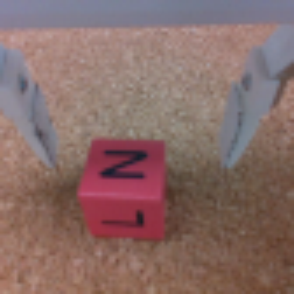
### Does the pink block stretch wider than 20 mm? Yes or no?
Yes.

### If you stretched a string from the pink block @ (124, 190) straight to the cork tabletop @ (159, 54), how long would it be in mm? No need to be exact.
153 mm

